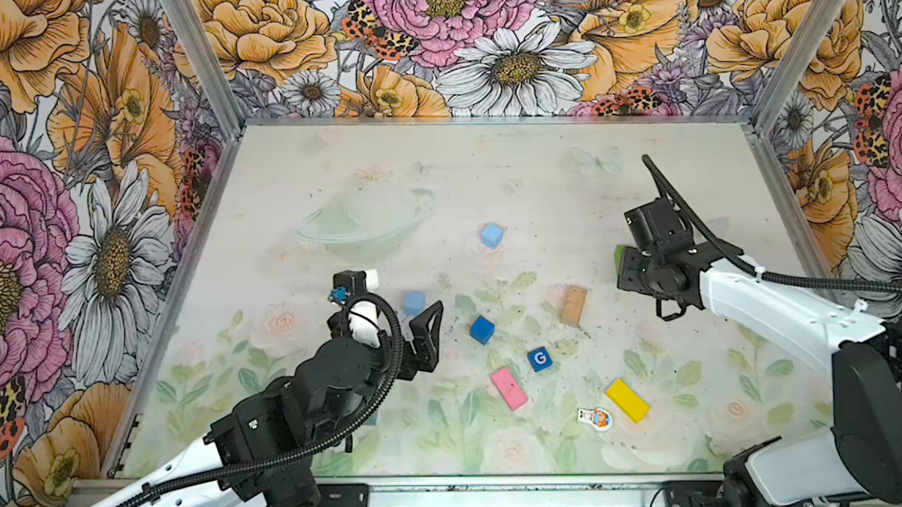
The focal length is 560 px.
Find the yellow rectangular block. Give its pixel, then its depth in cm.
(619, 387), 85.8 cm
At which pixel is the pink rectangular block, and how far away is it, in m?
(506, 380), 0.864 m
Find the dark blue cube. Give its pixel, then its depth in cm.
(481, 329), 91.3 cm
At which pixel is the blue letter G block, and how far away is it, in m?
(539, 358), 0.883 m
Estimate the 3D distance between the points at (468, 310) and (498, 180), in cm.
29.4
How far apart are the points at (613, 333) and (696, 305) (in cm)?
30.0
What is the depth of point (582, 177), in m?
1.145
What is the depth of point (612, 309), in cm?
95.6
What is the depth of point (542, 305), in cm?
95.8
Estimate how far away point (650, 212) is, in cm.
72.1
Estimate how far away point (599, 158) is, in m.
1.164
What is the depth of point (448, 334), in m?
0.922
